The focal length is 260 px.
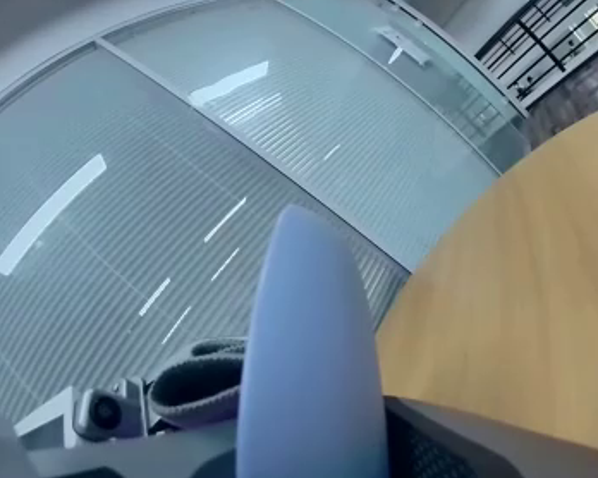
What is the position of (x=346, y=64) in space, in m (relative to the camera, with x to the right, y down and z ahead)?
(0.213, -0.960, 1.301)

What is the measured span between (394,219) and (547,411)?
2.702 feet

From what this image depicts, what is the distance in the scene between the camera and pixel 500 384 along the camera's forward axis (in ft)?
0.723

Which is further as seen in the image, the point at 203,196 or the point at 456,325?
the point at 203,196

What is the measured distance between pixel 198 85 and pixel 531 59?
358.6cm

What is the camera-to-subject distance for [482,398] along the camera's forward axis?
233 mm

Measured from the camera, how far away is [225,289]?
0.686 m

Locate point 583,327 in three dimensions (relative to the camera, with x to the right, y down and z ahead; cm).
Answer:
(29.4, 8.7, 16.0)

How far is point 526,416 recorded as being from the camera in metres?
0.162

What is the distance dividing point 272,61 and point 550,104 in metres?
2.953

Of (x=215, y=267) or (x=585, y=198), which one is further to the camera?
(x=215, y=267)

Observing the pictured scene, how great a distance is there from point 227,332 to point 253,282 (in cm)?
14.6

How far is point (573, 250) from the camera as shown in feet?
0.746

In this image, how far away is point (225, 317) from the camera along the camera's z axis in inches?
25.82

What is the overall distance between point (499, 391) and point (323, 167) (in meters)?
0.852

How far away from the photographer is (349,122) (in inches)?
42.68

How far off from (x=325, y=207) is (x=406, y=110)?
87.3cm

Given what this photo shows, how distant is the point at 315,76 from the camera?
116.7 cm

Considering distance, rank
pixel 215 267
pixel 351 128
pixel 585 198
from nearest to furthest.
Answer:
pixel 585 198, pixel 215 267, pixel 351 128

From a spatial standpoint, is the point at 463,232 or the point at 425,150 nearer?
the point at 463,232

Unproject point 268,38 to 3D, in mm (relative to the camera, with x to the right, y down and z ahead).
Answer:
(-200, -1026, 1223)

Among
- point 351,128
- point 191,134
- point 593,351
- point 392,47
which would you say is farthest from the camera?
point 392,47

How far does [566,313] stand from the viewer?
7.48 inches
